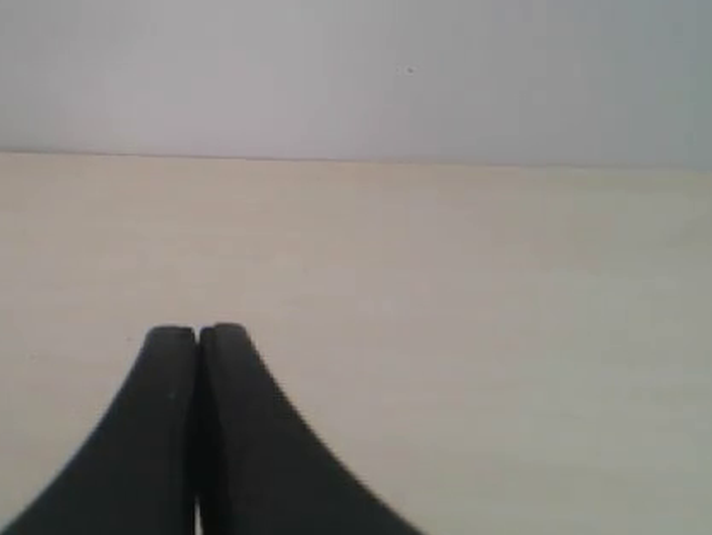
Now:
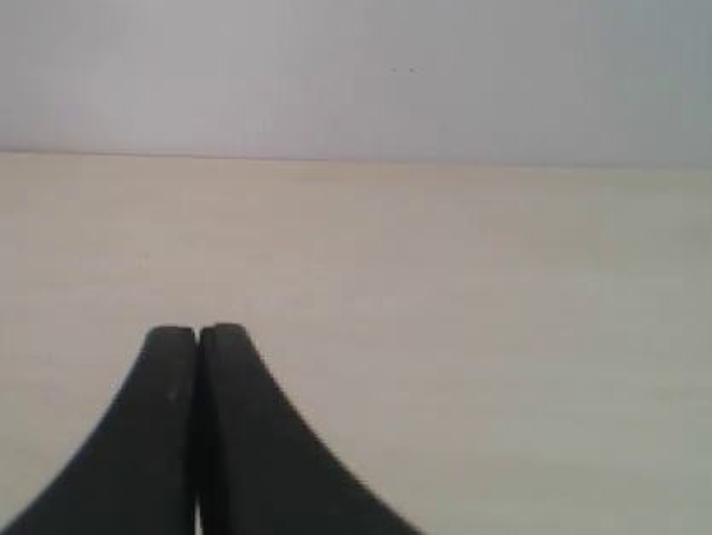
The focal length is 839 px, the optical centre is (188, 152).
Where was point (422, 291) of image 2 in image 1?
[422, 291]
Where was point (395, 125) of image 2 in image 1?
[395, 125]
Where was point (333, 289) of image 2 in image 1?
[334, 289]
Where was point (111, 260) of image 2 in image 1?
[111, 260]
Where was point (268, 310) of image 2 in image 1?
[269, 310]
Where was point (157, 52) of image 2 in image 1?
[157, 51]
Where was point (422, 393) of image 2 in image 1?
[423, 393]
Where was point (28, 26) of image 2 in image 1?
[27, 26]
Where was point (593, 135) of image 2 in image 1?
[593, 135]
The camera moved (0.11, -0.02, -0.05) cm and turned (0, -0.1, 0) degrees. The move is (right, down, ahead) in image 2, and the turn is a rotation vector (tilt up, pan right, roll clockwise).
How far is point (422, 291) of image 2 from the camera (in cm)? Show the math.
Same point in image 1: (422, 291)
Lens distortion: small
With the camera's turn undone = (422, 291) rotated by (0, 0.1, 0) degrees = (424, 291)
Shift in x = 424 - 422 = 2 px, too small to triangulate
Depth by eye ≈ 53.4 cm
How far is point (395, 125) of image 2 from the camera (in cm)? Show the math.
Same point in image 1: (395, 125)
Lens distortion: small
With the camera's turn undone = (395, 125) rotated by (0, 0.1, 0) degrees = (397, 125)
Shift in x = 397 - 395 = 2 px, too small to triangulate
Depth by eye ≈ 69.2 cm
